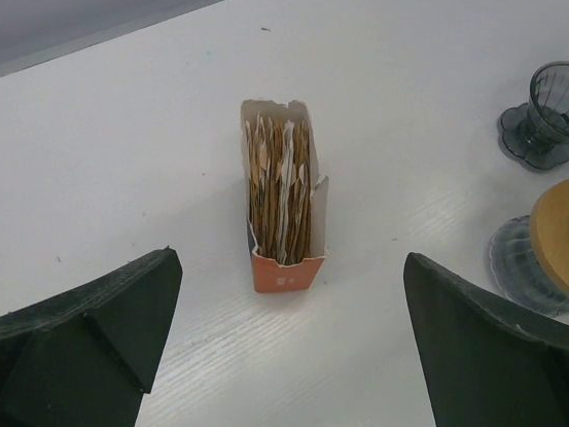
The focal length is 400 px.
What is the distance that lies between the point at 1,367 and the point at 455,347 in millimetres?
91

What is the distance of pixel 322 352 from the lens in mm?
386

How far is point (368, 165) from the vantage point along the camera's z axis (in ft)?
1.526

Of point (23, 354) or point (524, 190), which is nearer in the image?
point (23, 354)

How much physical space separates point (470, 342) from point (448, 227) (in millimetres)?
382

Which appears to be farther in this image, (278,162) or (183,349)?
(183,349)

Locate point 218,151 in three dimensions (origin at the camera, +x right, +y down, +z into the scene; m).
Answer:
(-0.074, -0.070, 0.461)

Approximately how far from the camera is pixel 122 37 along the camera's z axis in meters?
0.515

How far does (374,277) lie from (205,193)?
0.201m

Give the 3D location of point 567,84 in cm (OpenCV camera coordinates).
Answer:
(32.8, -14.9, 44.7)

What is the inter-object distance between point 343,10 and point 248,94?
195mm

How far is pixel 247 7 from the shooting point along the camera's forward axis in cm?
54.6

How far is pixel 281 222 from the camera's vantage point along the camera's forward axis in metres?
0.342

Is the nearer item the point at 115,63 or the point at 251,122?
the point at 251,122

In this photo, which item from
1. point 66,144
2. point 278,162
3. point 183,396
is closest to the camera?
point 278,162

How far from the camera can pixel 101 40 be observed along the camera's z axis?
20.22 inches

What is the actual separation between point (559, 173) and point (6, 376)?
56.5 cm

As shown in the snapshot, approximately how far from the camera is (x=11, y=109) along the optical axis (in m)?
0.468

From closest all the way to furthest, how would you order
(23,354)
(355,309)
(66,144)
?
(23,354) → (355,309) → (66,144)

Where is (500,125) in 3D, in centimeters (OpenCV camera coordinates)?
(27.5, -11.3, 49.6)

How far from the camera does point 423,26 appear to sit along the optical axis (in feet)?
1.811

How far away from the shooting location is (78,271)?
0.405 metres
